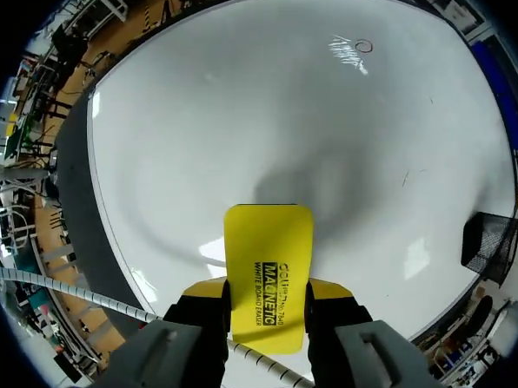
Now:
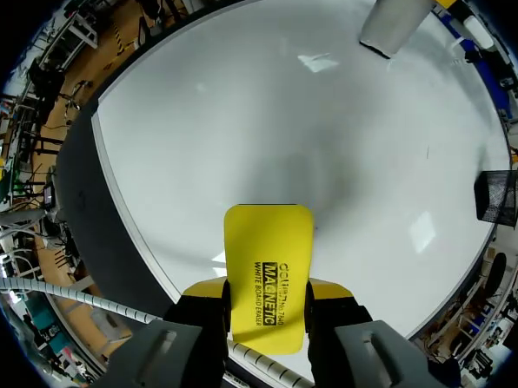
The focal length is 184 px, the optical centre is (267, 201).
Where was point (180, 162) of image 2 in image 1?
[139, 156]
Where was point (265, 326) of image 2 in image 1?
moved
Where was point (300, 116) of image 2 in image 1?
[245, 123]
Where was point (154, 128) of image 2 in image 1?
[127, 121]
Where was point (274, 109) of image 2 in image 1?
[221, 114]
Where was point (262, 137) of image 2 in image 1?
[204, 141]
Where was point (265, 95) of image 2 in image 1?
[217, 99]
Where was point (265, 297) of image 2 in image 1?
moved
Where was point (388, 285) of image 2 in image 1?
hidden
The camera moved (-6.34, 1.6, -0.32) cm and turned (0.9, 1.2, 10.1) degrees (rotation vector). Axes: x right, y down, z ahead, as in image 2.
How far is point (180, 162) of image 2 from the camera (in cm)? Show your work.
In image 1: (139, 156)
Lens distortion: too large to triangulate
Estimated depth ≈ 15.7 cm
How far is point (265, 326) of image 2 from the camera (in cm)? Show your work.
In image 1: it moved, so can't triangulate
Estimated depth ≈ 9.7 cm
